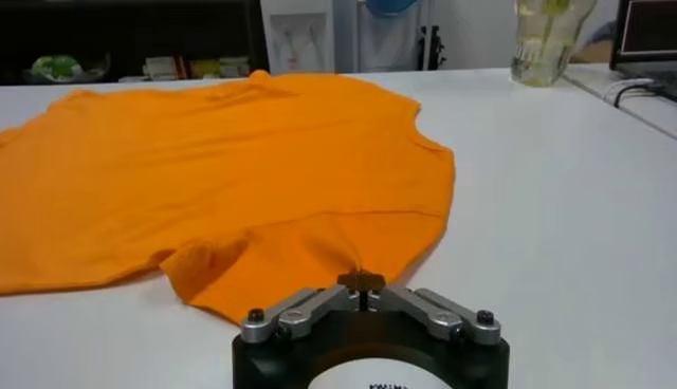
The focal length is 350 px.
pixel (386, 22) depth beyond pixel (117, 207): 152.2 cm
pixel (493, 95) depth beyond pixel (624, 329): 31.9 cm
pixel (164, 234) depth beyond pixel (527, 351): 8.8 cm
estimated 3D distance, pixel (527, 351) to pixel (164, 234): 26.6 cm
